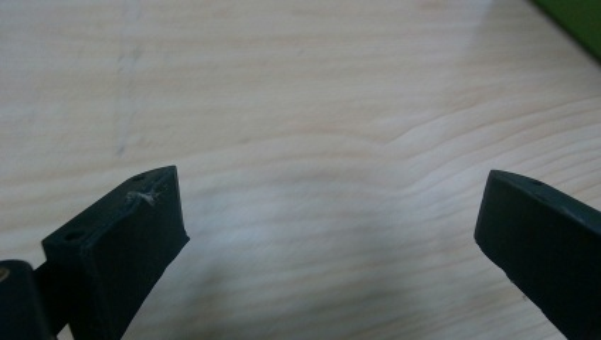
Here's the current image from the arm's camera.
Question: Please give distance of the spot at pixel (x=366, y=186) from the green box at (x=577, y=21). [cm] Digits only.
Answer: 18.8

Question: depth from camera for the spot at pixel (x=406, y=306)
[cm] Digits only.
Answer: 11.0

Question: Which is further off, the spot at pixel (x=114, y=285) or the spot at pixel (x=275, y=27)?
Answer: spot at pixel (x=275, y=27)

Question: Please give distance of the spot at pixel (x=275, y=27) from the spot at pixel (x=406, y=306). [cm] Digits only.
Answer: 16.8

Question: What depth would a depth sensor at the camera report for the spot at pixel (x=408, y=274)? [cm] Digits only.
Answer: 11.7

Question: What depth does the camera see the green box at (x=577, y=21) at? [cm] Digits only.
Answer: 19.5

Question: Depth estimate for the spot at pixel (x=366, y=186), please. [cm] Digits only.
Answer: 13.6

